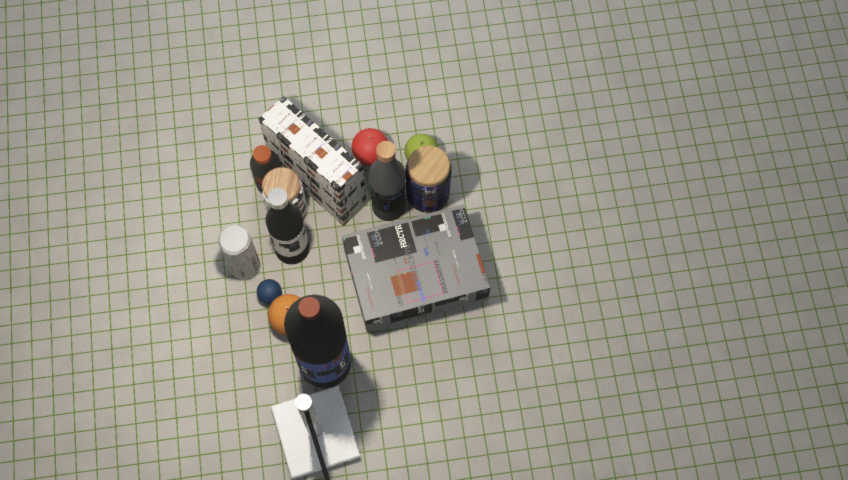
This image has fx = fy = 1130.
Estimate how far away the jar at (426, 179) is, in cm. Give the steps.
Actual span ≈ 7.4 cm
Opposite edges: (406, 179), (450, 179)
Span in pixels = 450 − 406 = 44 px
Distance from the camera = focal length × actual span / span in pixels = 1130 × 7.4 / 44 = 190.0 cm
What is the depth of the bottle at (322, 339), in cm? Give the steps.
Actual span ≈ 8.2 cm
Opposite edges: (291, 348), (345, 334)
Span in pixels = √((345 − 291)² + (348 − 334)²) = 56 px
Distance from the camera = focal length × actual span / span in pixels = 1130 × 8.2 / 56 = 165.5 cm
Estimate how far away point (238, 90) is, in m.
2.081
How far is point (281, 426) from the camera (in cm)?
184.7
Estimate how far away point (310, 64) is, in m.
2.102
